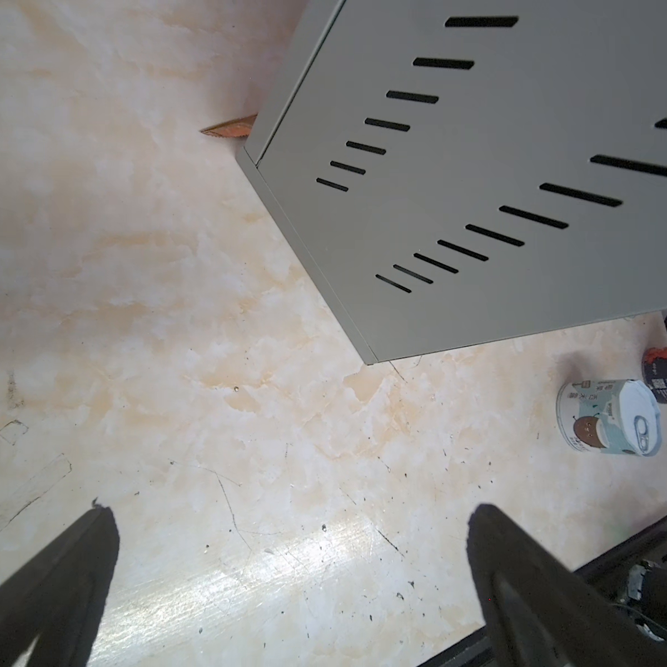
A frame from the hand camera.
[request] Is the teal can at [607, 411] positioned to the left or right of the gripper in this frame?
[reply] right
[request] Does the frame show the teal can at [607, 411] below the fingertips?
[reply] no
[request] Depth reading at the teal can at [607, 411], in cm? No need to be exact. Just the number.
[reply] 39
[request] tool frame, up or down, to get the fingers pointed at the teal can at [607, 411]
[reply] down
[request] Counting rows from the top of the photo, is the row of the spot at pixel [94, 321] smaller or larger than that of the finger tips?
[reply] smaller
